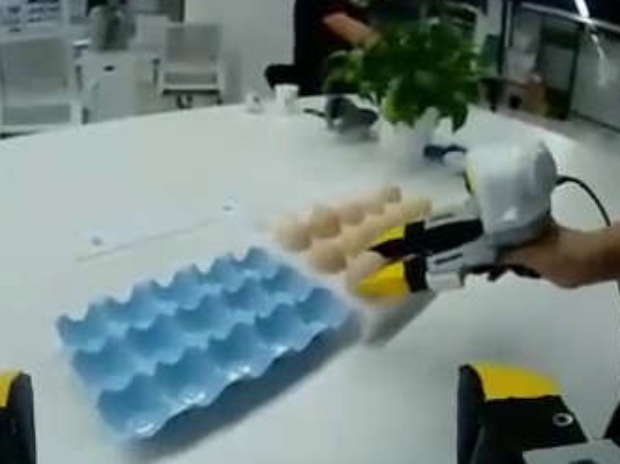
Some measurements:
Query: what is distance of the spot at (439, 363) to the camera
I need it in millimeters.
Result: 362 millimeters.
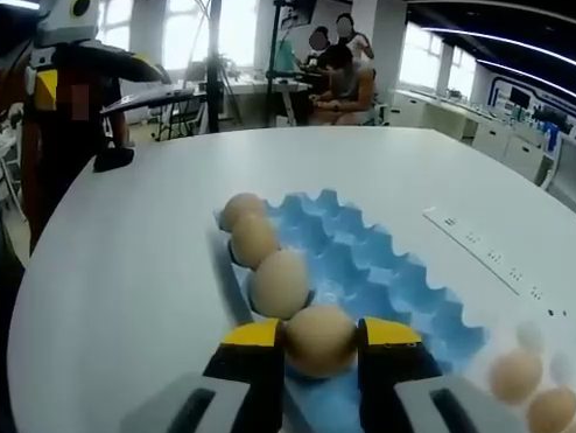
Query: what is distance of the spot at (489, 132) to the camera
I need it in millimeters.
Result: 1716 millimeters.
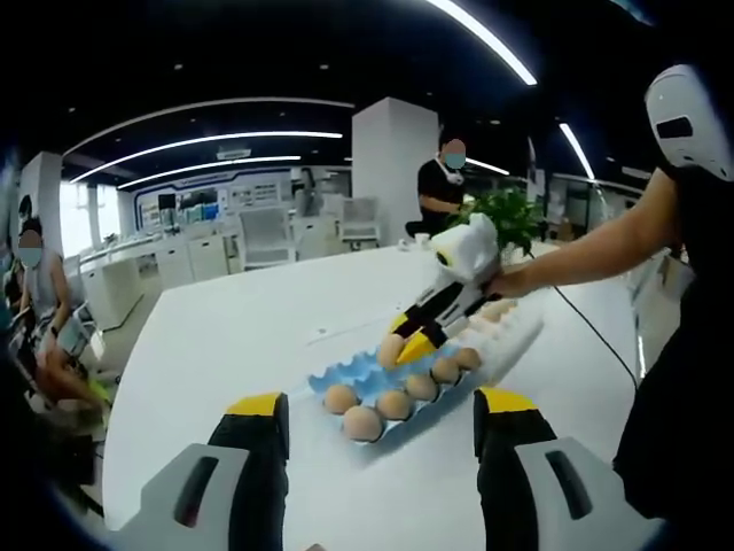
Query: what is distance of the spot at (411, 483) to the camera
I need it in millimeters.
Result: 195 millimeters.
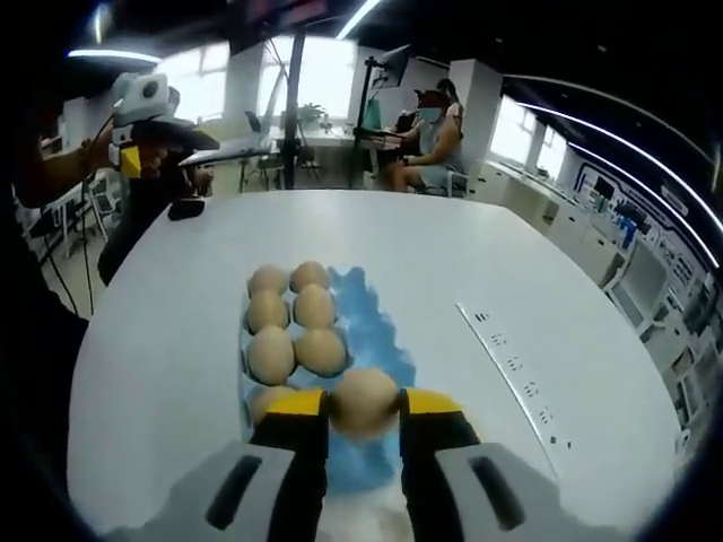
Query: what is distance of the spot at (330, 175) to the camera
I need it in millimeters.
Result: 2380 millimeters.
